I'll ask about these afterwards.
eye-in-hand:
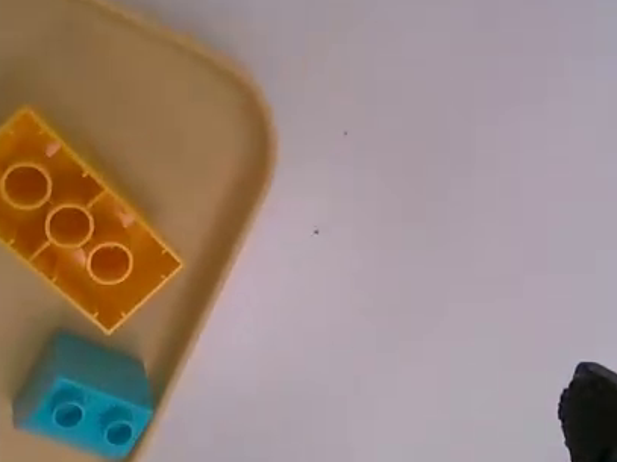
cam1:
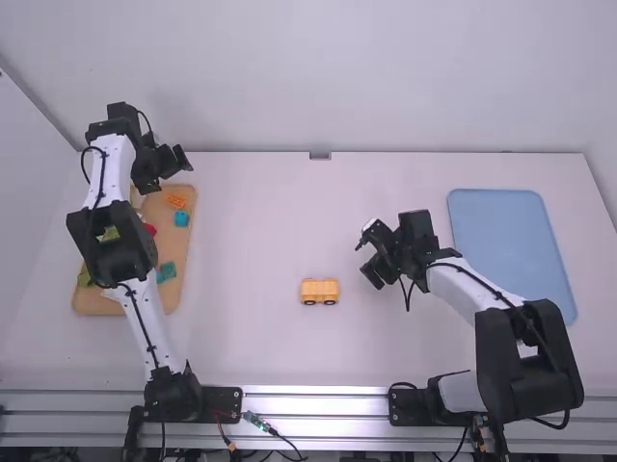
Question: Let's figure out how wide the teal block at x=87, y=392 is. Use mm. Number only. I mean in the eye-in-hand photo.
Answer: 42

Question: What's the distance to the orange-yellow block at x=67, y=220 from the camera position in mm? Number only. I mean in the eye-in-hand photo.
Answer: 171

